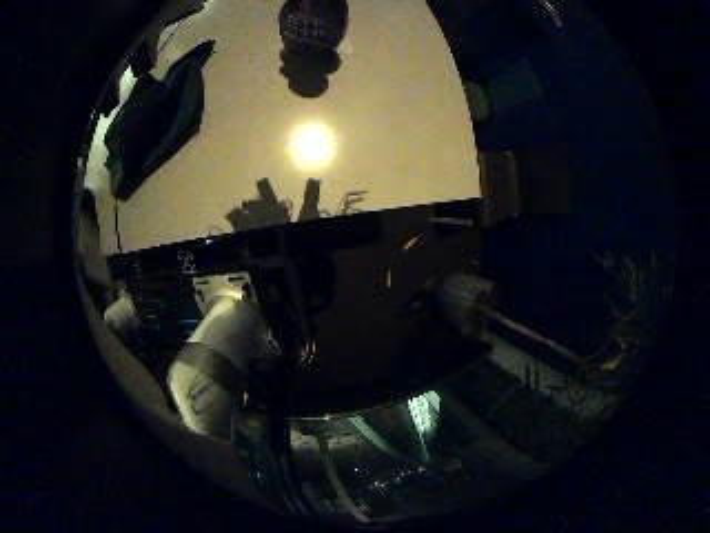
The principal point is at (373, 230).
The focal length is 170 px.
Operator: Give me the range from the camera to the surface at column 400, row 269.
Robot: approx. 123.8 cm
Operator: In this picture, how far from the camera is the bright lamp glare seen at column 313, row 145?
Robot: approx. 21.6 cm
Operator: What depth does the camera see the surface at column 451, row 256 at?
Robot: approx. 139.6 cm
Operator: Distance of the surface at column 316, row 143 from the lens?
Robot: approx. 21.7 cm
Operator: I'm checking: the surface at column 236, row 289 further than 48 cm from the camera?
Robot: no
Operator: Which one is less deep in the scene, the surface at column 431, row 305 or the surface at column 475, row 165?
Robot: the surface at column 475, row 165
